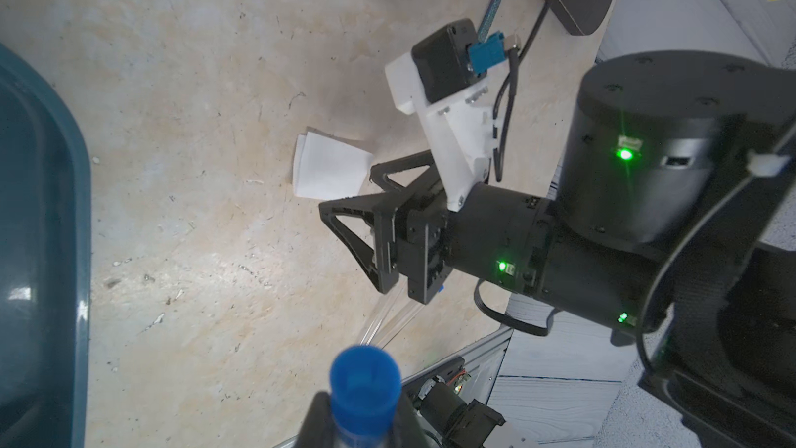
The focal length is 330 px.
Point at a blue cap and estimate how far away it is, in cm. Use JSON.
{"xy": [363, 373], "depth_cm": 7.5}
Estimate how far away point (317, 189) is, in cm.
29.6
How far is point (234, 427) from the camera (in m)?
0.331
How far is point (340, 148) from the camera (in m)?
0.296
